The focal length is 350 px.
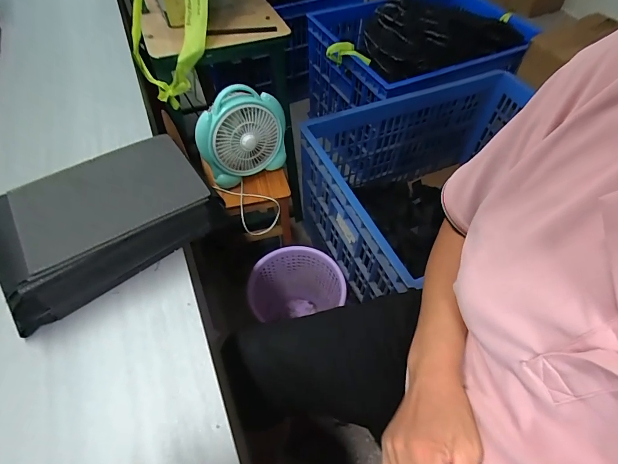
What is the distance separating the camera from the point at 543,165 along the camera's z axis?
0.239 meters

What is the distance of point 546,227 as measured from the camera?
0.224 metres

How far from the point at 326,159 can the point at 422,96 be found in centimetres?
45.4

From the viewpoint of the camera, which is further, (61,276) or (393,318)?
(393,318)

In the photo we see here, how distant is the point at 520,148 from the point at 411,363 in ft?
0.702

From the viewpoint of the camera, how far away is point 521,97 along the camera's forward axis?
127.8 cm

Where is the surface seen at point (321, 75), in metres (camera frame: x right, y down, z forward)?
(0.058, -0.700, 1.582)

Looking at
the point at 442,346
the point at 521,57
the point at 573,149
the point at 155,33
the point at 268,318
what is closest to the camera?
the point at 573,149

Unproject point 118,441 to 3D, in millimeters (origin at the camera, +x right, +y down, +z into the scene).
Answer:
(-197, 217, 361)

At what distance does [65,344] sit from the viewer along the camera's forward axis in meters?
0.416

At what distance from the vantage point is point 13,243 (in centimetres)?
42.5

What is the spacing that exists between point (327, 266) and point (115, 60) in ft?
2.427

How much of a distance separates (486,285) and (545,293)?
5.2 centimetres

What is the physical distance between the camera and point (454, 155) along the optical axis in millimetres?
1532

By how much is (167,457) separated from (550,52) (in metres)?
1.566

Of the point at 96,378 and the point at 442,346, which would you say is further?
the point at 96,378

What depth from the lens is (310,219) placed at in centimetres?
130.2

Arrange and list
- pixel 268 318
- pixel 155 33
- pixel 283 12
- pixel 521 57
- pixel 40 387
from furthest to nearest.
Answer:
pixel 283 12 → pixel 521 57 → pixel 268 318 → pixel 155 33 → pixel 40 387

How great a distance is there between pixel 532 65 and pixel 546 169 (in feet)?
4.242

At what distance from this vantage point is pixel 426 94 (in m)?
1.166

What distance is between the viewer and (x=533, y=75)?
49.40 inches

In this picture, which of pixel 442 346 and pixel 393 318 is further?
pixel 393 318

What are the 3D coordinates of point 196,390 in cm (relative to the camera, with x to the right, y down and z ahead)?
(-12.7, 17.9, 39.4)
